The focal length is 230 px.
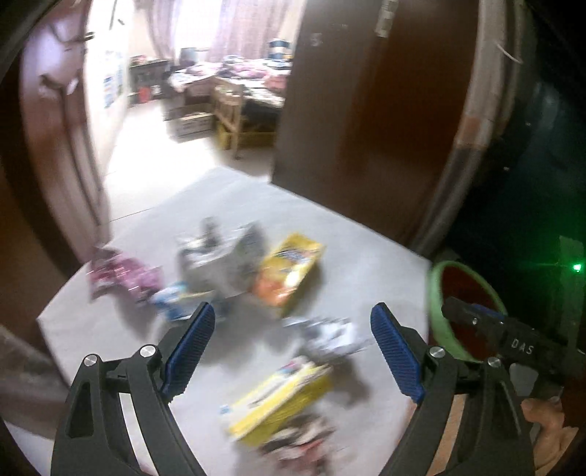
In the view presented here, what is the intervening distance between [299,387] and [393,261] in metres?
0.313

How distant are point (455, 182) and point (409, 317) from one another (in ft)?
0.882

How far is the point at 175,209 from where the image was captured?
39.1cm

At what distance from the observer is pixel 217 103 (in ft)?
5.099

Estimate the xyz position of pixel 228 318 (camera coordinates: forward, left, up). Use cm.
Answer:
(27.8, 8.4, -9.4)

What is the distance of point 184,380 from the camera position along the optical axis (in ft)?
0.228

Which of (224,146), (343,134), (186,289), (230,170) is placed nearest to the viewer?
(186,289)

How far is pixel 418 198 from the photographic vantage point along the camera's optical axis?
1.430 ft

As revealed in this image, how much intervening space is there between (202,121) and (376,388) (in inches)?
81.37

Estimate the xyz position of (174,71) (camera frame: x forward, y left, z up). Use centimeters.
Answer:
(249.9, 196.0, 288.4)

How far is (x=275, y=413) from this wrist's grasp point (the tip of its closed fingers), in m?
0.134

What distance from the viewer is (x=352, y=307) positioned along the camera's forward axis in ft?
1.063

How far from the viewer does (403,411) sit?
0.217m

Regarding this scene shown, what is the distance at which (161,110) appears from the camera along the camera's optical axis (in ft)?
7.207

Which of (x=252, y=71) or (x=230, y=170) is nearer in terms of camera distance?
(x=230, y=170)

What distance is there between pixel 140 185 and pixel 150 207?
27.4cm

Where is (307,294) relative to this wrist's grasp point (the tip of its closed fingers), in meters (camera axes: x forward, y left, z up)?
(0.197, -0.022, -0.036)

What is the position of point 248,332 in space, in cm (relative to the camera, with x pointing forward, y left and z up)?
(27.0, 5.7, -11.0)

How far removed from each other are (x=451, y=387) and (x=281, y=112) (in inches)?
45.53

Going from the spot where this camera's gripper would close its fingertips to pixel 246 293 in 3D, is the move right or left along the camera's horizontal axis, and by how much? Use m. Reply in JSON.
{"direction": "left", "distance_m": 0.058}

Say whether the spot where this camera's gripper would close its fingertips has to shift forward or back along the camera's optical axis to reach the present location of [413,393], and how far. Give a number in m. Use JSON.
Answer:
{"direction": "back", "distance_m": 0.070}

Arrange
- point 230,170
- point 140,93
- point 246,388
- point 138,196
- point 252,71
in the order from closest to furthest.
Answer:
1. point 246,388
2. point 230,170
3. point 138,196
4. point 252,71
5. point 140,93

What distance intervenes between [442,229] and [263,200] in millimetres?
391

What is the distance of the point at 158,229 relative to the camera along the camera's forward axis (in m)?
0.351

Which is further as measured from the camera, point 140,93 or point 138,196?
point 140,93

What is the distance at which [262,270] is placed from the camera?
0.298m

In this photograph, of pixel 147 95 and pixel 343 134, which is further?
pixel 147 95
